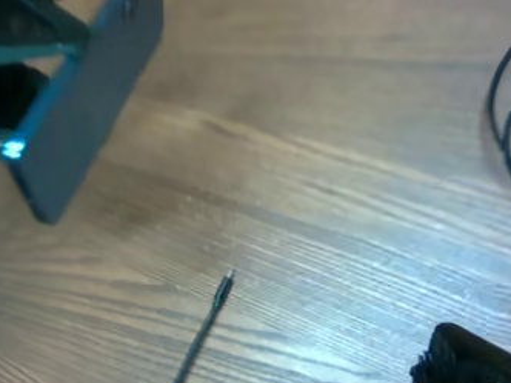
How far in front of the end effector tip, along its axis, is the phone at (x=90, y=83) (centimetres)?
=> It's 17.1 cm.
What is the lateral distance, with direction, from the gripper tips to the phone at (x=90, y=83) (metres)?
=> It's 0.049 m left.
